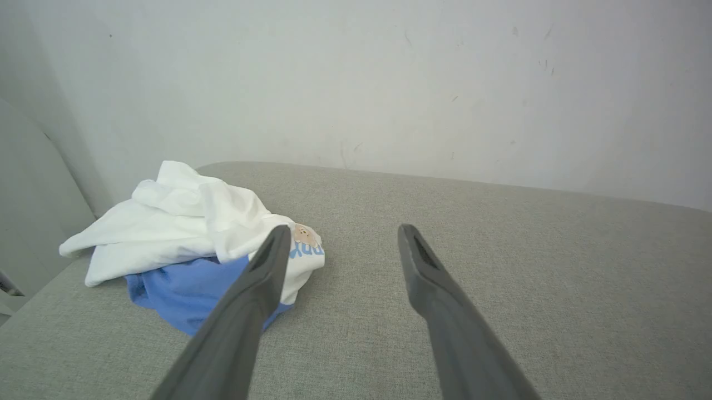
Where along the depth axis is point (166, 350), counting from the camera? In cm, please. Looking through the camera, point (166, 350) is about 22.1 centimetres away.
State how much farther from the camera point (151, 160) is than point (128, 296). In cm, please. Point (151, 160) is more remote from the camera than point (128, 296) by 48.3 centimetres.
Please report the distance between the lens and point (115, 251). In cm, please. The estimated depth of point (115, 251) from the camera is 28.2 centimetres.
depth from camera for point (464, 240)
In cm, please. From the lens, point (464, 240) is about 33.4 centimetres away.
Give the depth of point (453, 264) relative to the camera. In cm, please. From the viewpoint of this photo, point (453, 264) is 29.9 centimetres away.
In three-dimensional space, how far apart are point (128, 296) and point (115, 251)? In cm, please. The vector from point (128, 296) to point (115, 251) has a length of 5.4 centimetres.
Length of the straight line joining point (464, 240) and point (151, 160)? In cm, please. Measured point to point, point (464, 240) and point (151, 160) are 82.4 centimetres apart.
